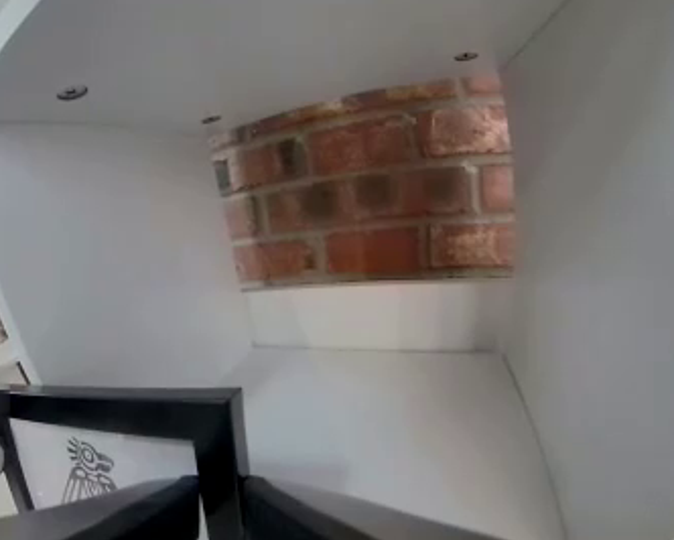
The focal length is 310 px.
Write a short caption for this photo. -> Framed drawing by a white shelf
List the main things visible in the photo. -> white shelf, brick wall, black picture frame, screws, gripper fingers
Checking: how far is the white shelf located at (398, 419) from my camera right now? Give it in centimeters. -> ~21.1 centimetres
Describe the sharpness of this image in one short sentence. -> The image is somewhat soft and blurry, with little fine detail.
